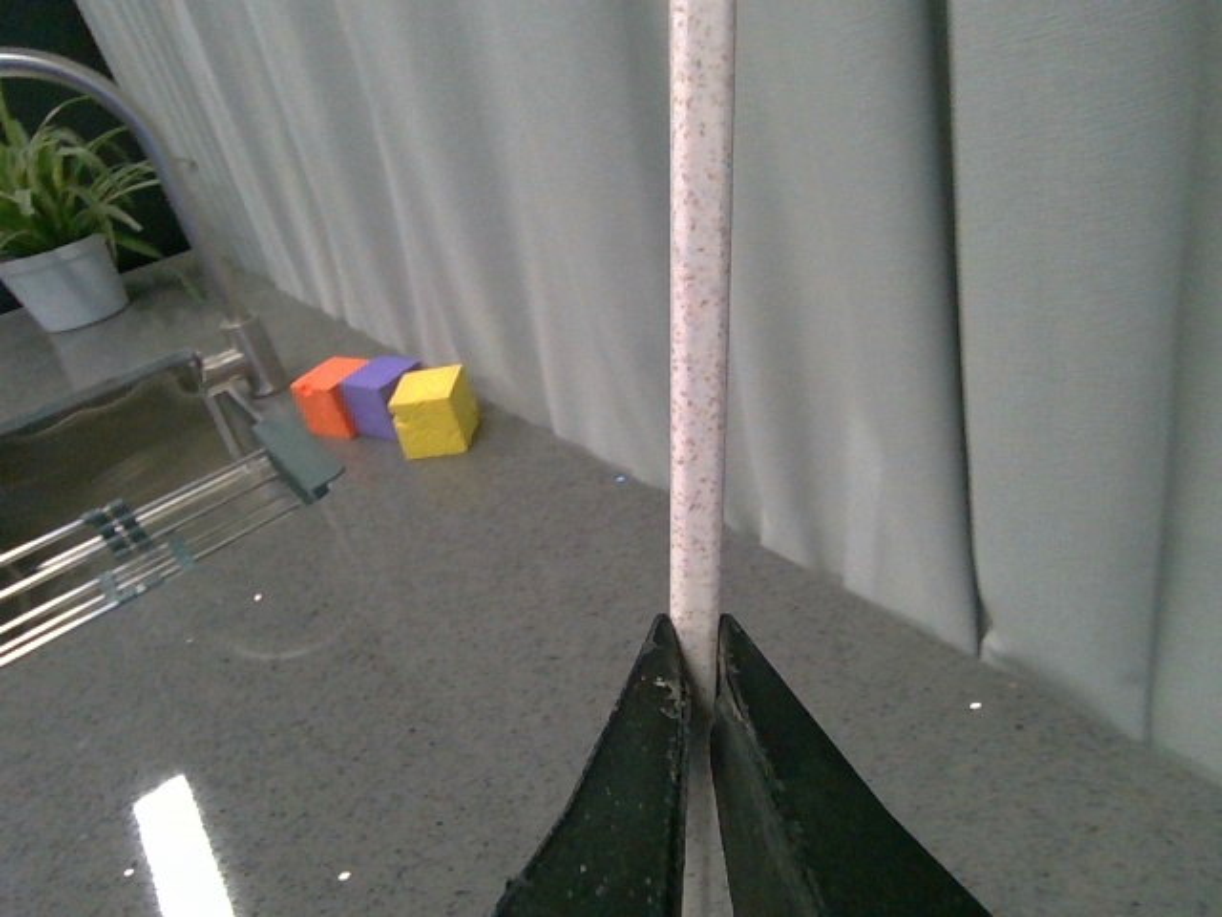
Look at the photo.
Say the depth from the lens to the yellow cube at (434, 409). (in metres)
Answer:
That's 0.678 m.
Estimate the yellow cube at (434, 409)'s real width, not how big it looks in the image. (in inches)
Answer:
Around 3.1 in across.
